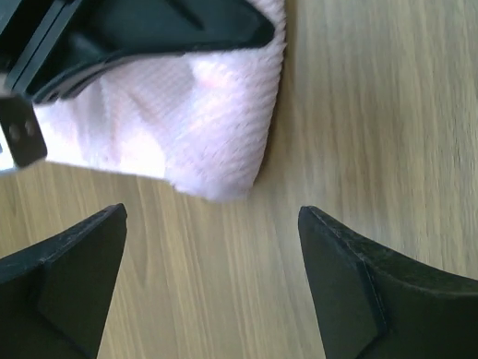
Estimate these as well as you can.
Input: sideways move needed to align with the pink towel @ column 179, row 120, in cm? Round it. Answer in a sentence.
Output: The lateral move that lines the hand up with the pink towel @ column 179, row 120 is 2 cm to the left.
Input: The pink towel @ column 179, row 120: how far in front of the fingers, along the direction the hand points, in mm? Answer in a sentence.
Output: The forward distance from the fingertips along the gripper's axis to the pink towel @ column 179, row 120 is 85 mm.
